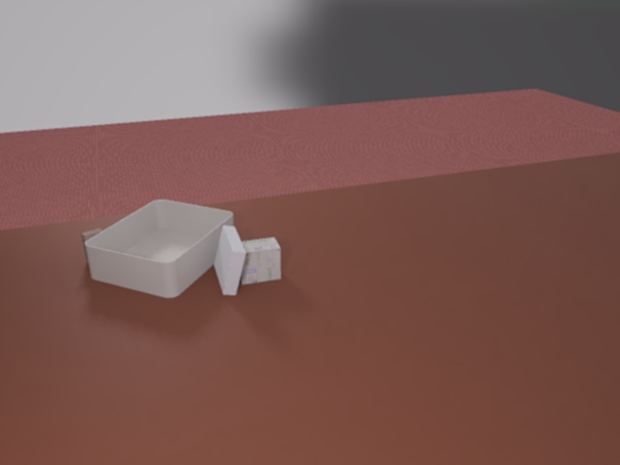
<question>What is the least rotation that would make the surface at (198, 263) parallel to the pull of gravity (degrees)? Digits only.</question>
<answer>0</answer>
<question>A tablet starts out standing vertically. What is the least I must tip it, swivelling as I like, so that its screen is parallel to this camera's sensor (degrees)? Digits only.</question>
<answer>26</answer>
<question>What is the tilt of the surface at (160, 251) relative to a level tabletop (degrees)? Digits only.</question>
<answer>0</answer>
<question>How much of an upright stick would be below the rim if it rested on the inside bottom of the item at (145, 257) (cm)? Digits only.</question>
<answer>6.7</answer>
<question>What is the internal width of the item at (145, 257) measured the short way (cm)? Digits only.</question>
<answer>18.6</answer>
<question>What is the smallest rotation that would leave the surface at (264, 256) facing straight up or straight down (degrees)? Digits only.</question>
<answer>90</answer>
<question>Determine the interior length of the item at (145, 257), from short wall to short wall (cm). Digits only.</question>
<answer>22.6</answer>
